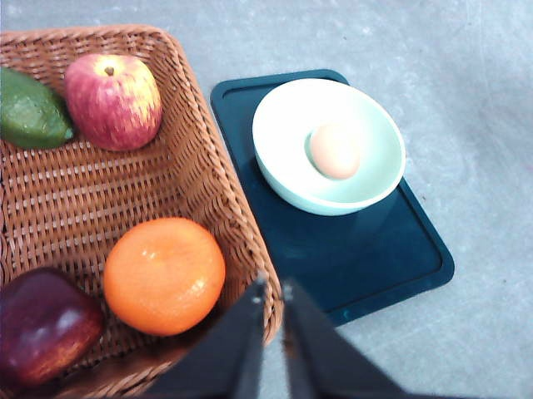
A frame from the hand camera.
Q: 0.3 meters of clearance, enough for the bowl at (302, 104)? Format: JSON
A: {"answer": true}
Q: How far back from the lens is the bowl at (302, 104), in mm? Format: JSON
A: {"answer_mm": 374}
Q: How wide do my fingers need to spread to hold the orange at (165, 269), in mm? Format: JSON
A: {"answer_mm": 74}
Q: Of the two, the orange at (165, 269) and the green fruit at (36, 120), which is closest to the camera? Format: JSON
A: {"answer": "orange"}
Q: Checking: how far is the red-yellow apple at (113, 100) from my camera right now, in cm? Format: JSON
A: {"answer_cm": 27.8}
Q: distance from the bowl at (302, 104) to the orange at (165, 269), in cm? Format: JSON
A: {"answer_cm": 21.8}
